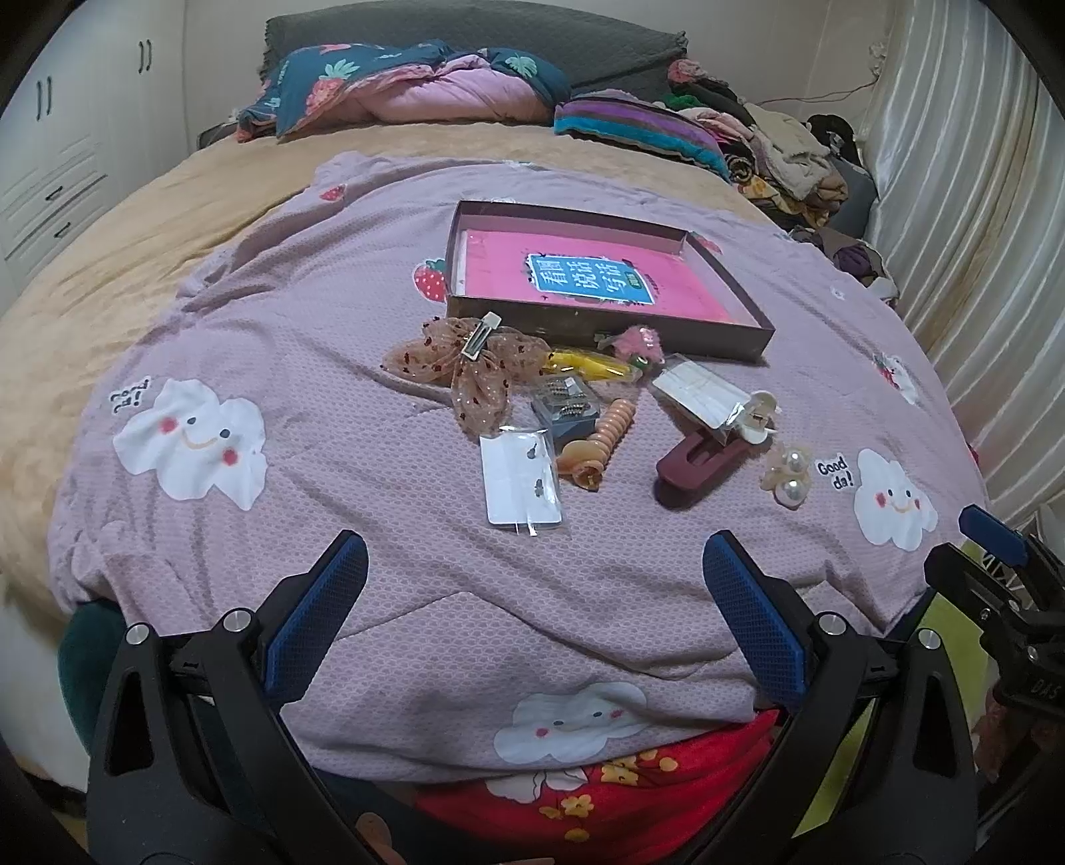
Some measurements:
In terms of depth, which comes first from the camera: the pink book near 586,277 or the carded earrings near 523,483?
the carded earrings
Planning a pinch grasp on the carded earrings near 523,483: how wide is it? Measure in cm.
4.2 cm
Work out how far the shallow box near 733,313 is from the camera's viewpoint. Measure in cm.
40.4 cm
